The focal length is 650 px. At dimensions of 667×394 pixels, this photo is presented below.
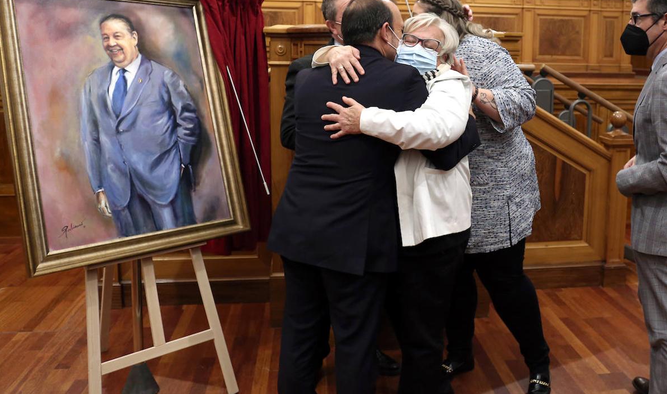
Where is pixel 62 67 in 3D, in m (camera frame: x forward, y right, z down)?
(2.05, -0.85, -0.41)

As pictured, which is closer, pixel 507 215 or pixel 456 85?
pixel 456 85

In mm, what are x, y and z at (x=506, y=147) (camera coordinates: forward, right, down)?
(2186, 584, -166)

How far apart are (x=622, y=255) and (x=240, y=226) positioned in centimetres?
232

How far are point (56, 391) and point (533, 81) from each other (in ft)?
13.2

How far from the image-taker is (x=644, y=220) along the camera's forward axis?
79.6 inches

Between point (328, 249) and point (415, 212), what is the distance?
262 mm

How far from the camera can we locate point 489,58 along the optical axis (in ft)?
7.04

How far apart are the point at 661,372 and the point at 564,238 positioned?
5.25ft

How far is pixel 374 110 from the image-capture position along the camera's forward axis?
168 cm

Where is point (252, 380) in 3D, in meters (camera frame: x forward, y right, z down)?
(2.56, -0.32, 0.72)

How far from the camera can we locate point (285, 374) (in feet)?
6.31

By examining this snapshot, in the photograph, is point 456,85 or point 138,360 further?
point 138,360

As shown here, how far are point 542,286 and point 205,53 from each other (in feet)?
7.40

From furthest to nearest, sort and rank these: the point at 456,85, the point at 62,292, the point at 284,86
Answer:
the point at 62,292, the point at 284,86, the point at 456,85

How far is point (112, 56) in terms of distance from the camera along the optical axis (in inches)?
84.9

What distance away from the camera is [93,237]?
207 centimetres

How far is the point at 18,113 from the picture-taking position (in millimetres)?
1960

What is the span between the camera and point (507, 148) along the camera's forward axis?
2188mm

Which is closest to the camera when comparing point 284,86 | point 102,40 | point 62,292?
point 102,40

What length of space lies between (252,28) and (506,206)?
1506mm

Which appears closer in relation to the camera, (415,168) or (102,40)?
(415,168)

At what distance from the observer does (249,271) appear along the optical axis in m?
3.40
